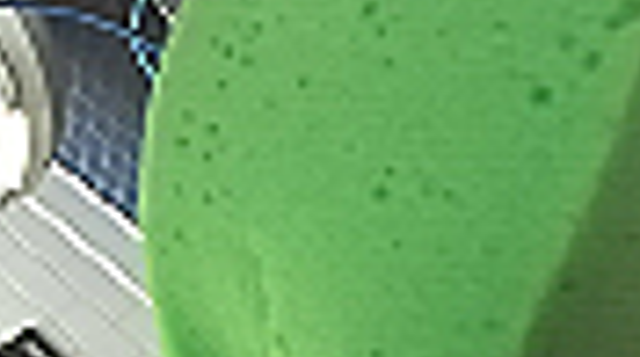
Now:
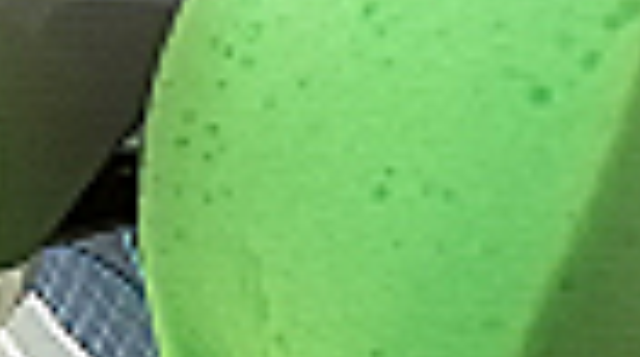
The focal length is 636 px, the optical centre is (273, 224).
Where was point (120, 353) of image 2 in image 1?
hidden
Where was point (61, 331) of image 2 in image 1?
[102, 203]
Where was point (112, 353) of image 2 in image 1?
hidden
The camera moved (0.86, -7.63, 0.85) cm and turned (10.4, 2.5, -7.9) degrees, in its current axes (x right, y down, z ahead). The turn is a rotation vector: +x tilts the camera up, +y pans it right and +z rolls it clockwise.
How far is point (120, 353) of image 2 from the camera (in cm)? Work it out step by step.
In image 1: hidden, so can't triangulate
Depth ≈ 118.0 cm
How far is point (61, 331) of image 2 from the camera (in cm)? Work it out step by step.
In image 1: (102, 203)
Lens distortion: small
Corrected for the turn = (102, 203) rotated by (-10.4, -2.5, 7.9) degrees = (67, 293)
Shift in y = 293 - 331 = -38 px
Pixels from centre = 293 - 224 = 69 px
Depth = (focal length · move down - pixels from centre · move ahead) / shift = (636 · (-7.63) - 69 · 0.85) / (-38) = (-4852.68 - 58.65) / (-38) = -4911.33 / (-38) = 129.2 cm
